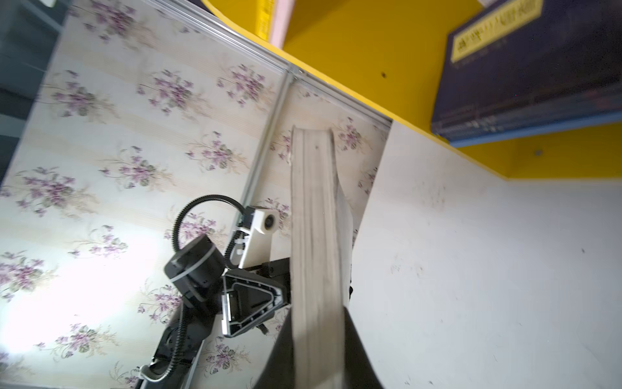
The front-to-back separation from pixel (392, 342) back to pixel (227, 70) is 19.3 centimeters.
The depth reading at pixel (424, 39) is 29.4 centimeters.
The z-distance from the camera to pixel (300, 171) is 7.8 centimeters.
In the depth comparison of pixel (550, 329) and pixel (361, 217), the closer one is pixel (550, 329).
